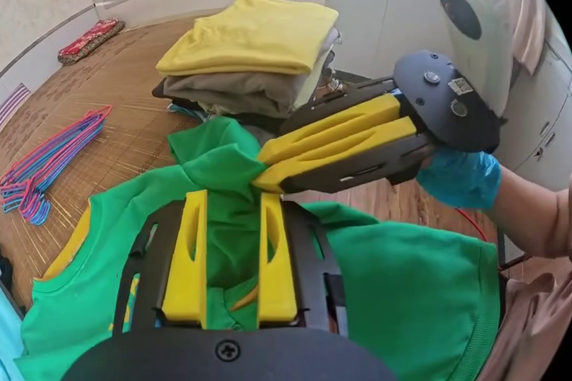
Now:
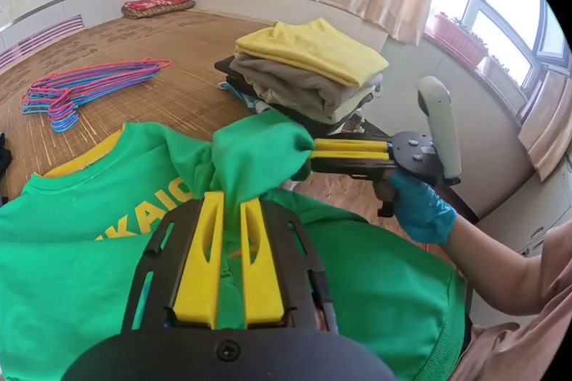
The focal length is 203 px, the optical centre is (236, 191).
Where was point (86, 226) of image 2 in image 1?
[99, 316]
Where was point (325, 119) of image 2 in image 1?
[285, 115]
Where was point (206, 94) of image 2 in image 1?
[158, 126]
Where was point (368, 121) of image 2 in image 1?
[341, 70]
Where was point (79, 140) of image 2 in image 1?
[59, 227]
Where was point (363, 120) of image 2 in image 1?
[334, 71]
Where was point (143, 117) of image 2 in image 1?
[105, 180]
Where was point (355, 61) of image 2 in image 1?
[297, 31]
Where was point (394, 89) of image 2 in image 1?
[353, 30]
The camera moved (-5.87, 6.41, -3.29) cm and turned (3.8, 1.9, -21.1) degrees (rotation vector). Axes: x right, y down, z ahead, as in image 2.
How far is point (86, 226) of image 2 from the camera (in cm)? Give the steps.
In image 1: (99, 316)
Lens distortion: too large to triangulate
Depth by eye ≈ 24.1 cm
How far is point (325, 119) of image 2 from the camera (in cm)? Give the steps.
In image 1: (285, 115)
Lens distortion: too large to triangulate
Depth by eye ≈ 32.0 cm
